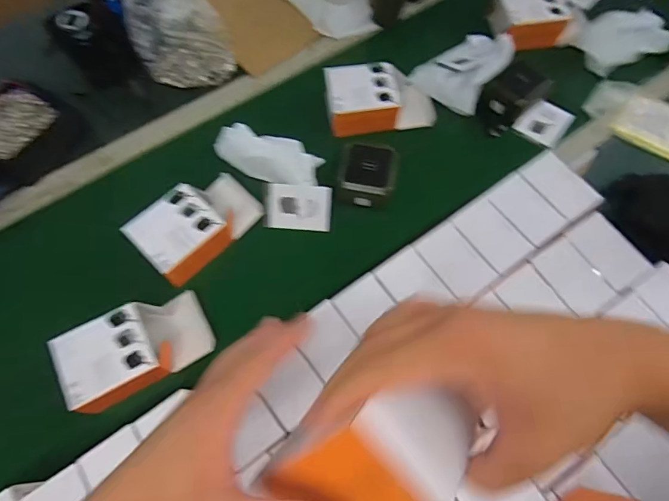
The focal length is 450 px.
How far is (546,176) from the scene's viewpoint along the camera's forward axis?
2.037ft

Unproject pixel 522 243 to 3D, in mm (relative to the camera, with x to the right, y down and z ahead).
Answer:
(245, -9, 581)

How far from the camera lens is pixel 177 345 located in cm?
60.0

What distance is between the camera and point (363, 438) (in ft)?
0.663

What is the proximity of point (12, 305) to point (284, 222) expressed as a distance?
0.541m

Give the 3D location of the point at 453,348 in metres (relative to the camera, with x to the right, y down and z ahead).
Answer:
(0.059, 0.049, 0.223)

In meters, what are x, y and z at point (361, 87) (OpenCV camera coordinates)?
(0.046, -0.274, 0.753)

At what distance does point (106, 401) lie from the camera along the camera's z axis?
56.8 centimetres

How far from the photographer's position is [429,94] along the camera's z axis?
80.1 centimetres

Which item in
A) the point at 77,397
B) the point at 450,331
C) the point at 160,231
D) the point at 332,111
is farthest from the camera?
the point at 332,111

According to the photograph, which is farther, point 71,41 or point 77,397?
point 71,41

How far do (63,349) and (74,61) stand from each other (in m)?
0.585

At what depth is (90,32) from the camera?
83.2 cm

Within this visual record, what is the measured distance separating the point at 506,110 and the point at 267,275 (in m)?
0.531

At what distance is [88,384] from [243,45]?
0.655 m

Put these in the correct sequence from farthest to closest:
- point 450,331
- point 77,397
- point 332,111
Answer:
point 332,111 → point 77,397 → point 450,331

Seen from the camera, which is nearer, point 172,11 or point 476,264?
point 476,264

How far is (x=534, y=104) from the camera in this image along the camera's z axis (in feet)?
2.627

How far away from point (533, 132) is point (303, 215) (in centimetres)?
44.4

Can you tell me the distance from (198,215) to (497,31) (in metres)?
0.650

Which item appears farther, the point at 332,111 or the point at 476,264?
the point at 332,111

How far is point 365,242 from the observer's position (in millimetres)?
854

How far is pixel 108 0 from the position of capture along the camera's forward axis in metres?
0.819
